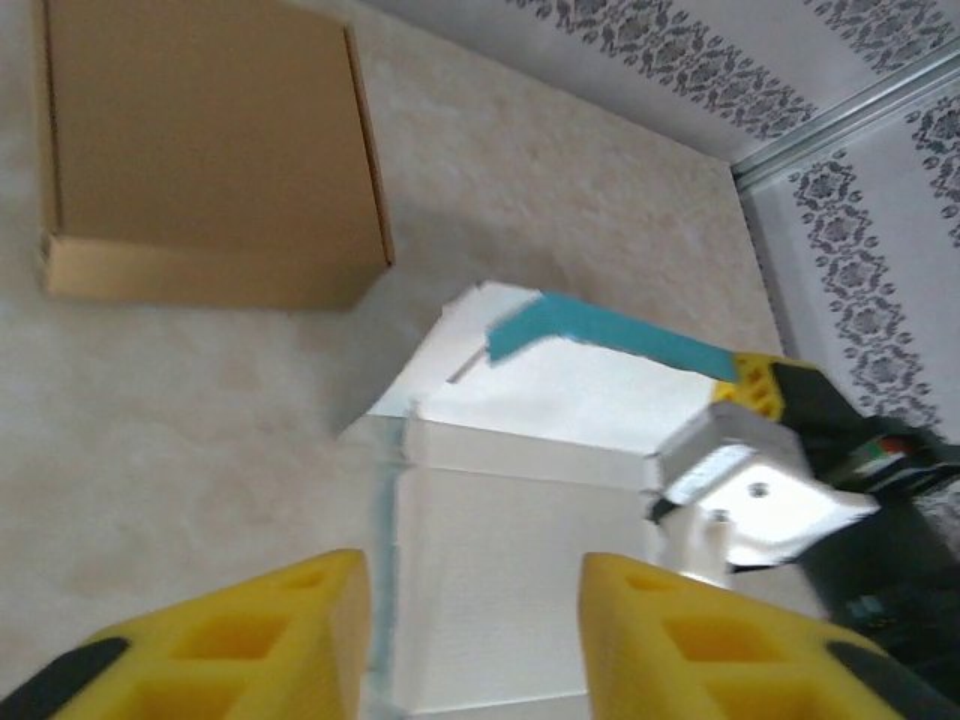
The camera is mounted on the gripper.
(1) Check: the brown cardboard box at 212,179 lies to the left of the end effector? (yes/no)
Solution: yes
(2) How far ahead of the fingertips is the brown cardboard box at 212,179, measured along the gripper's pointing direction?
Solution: Roughly 20.1cm.
